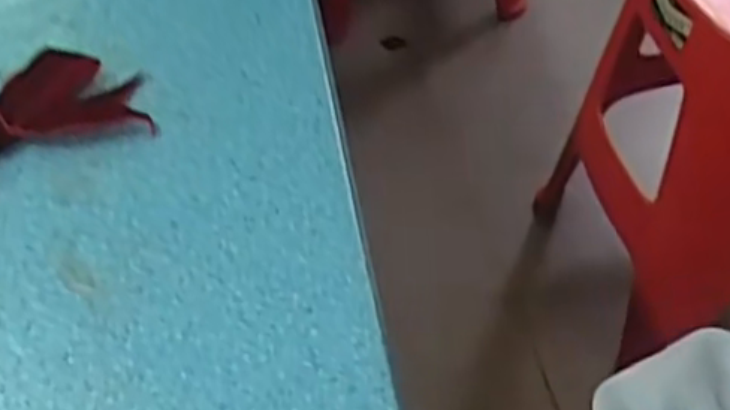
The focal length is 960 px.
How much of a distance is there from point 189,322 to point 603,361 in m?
0.965

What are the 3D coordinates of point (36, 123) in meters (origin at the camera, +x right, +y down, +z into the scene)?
(-0.155, -0.039, 0.449)

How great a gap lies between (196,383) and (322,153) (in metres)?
0.131

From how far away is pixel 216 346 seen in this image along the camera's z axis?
1.223 feet

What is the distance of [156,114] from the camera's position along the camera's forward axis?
0.460m

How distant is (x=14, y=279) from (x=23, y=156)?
0.072m

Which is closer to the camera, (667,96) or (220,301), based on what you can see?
(220,301)

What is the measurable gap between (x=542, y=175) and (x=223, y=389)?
109.0 centimetres

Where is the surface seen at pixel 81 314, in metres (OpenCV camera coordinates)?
(-0.115, 0.044, 0.383)

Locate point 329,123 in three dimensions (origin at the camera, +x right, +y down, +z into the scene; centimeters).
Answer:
(-1.7, -3.9, 45.7)

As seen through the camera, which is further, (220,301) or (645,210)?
(645,210)

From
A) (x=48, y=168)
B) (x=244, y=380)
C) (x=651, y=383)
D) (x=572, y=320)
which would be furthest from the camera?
(x=572, y=320)

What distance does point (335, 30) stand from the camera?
1.584m

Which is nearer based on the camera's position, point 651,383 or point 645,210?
point 651,383

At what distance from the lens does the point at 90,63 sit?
0.483 metres

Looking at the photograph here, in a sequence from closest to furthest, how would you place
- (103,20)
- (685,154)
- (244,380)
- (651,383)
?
(651,383)
(244,380)
(103,20)
(685,154)

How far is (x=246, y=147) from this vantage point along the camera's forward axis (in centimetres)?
44.5

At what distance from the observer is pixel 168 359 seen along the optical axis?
1.209 feet

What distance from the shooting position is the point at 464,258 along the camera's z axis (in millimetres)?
1440

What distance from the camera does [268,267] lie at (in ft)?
1.302

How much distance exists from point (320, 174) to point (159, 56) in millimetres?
119

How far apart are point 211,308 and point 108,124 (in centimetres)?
12.1

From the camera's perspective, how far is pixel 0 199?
42.6cm
